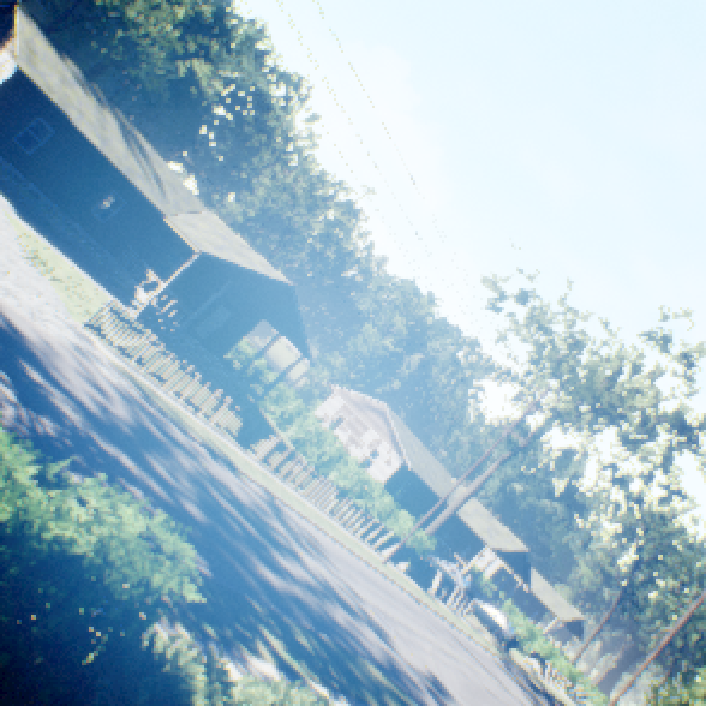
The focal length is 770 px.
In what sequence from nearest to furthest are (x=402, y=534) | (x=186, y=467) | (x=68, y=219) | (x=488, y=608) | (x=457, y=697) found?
(x=186, y=467), (x=457, y=697), (x=68, y=219), (x=402, y=534), (x=488, y=608)

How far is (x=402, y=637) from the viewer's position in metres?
26.5

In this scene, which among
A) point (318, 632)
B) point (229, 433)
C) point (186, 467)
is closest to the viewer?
point (318, 632)

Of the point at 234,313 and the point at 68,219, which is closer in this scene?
the point at 68,219

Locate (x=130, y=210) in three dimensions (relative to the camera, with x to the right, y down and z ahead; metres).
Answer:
(-11.40, -7.51, 40.66)

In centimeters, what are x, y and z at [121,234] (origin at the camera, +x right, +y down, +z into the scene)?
(-1199, -631, 4109)

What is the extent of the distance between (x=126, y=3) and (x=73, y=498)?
69.7 meters

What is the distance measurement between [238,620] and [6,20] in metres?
36.0

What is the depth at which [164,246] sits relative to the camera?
42788mm

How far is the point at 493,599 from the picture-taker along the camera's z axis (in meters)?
69.9

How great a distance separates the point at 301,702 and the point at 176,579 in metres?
3.92

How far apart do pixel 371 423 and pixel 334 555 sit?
34803 millimetres

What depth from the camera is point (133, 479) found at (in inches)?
641

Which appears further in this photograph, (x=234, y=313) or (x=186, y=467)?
(x=234, y=313)

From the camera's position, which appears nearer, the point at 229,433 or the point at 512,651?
the point at 229,433

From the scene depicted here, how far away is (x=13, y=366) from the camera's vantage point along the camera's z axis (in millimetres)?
15890

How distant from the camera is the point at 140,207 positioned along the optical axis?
4090 centimetres

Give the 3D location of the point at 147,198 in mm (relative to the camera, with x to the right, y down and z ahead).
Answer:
(-10226, -7895, 39382)

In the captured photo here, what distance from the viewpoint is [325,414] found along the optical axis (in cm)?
6636

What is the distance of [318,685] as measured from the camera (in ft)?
48.5

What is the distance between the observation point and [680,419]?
43844 millimetres

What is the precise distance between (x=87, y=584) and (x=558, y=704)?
55.5 meters

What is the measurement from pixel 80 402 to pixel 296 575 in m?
7.55
